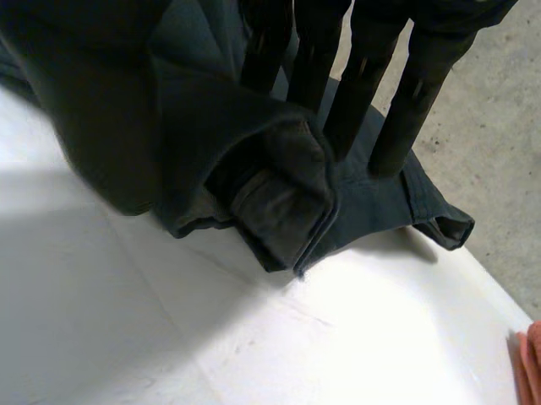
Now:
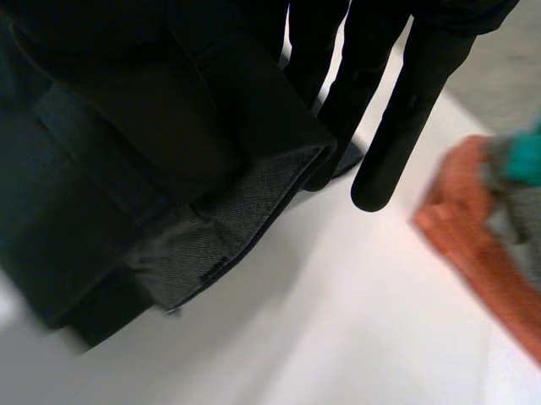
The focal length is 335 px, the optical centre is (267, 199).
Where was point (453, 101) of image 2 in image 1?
[476, 260]
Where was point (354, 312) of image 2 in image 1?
out of view
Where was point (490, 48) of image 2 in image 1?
[519, 212]
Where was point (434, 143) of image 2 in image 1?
[490, 322]
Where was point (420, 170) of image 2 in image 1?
[499, 371]
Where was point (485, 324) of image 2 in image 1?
out of view
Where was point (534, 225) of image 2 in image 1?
out of view
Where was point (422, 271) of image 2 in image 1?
out of view
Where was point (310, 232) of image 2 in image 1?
out of view
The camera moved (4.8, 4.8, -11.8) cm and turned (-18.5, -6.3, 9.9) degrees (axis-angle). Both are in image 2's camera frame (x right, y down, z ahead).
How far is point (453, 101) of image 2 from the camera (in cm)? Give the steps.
Same point in image 1: (476, 260)
Lens distortion: small
Without the rotation = (476, 260) rotated by (18.5, 6.3, -9.9) degrees = (533, 108)
Shift in x = 533 - 453 = 80 px
Pixels from centre = 533 - 267 = 266 px
Depth = (focal length · move right - pixels from centre · move ahead) / shift = (335 · 4.8 - 266 · (-11.8)) / 80 = (1608 - (-3138.8)) / 80 = 4746.8 / 80 = 59.3 cm
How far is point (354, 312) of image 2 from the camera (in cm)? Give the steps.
Same point in image 1: out of view, so can't triangulate
Depth ≈ 23.2 cm
